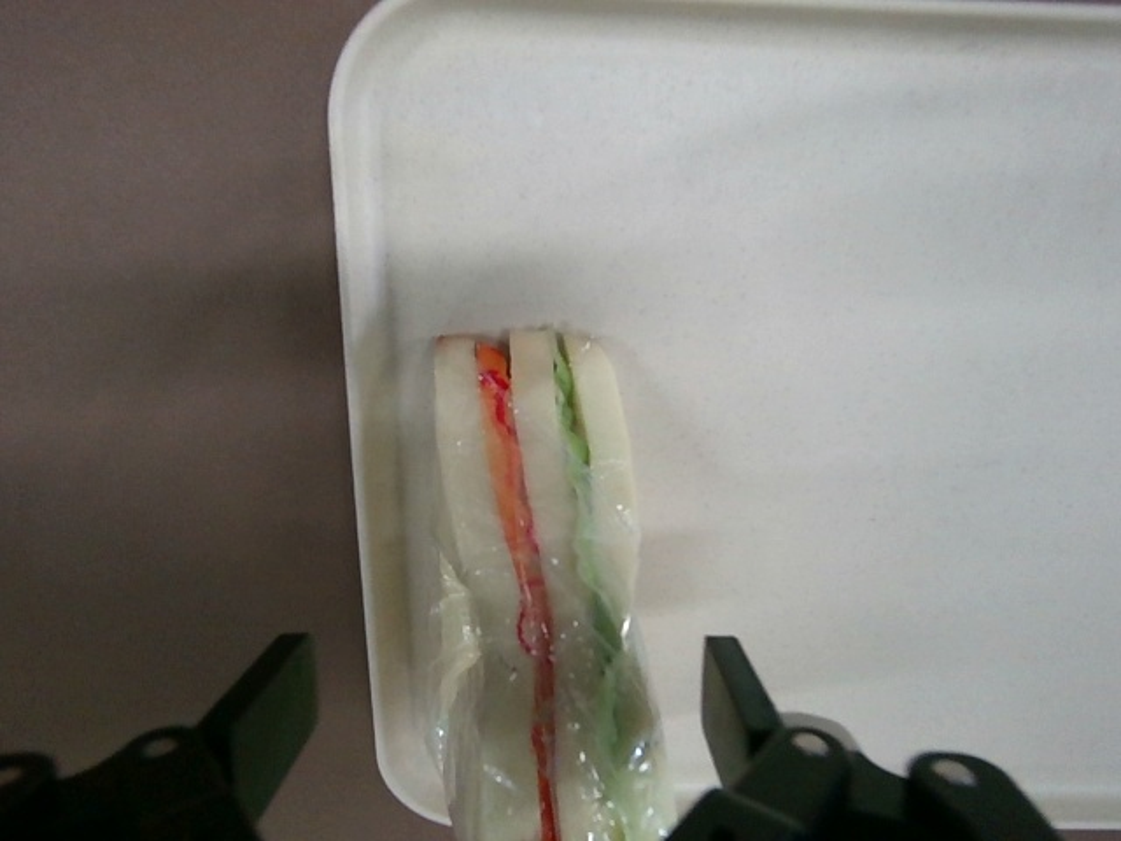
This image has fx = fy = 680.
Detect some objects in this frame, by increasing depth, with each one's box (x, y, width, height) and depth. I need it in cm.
1. plastic wrapped sandwich: [434, 329, 240, 512]; 14.6 cm
2. white tray: [329, 0, 792, 827]; 19.4 cm

